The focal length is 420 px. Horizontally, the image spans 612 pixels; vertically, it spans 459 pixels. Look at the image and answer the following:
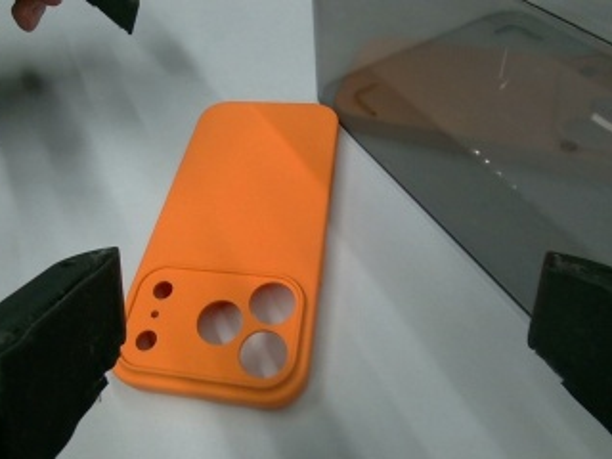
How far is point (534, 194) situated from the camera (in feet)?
0.629

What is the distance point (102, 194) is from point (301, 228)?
11.1cm

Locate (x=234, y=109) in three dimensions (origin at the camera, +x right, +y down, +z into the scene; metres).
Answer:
(-0.039, -0.065, 0.224)

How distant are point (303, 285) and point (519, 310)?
0.274ft

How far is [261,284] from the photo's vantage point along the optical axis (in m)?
0.159

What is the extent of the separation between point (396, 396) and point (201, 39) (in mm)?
261

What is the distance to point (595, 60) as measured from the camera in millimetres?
235

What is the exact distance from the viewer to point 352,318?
0.542ft

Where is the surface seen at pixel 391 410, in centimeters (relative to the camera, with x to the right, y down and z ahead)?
(2.9, 6.3, 14.5)

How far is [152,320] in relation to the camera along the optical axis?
153 millimetres

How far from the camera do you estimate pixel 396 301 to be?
0.168m

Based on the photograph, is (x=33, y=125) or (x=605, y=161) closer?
(x=605, y=161)

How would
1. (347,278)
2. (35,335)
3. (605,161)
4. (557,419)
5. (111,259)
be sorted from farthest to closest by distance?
(605,161), (347,278), (557,419), (111,259), (35,335)

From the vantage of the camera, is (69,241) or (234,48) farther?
(234,48)

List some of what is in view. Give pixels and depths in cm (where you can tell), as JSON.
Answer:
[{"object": "open-topped box", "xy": [528, 144]}, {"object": "case", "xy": [243, 238], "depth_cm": 17.4}]

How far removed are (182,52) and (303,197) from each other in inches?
6.50

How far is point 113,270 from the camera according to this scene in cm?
7.4

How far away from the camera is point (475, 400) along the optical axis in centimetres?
14.6
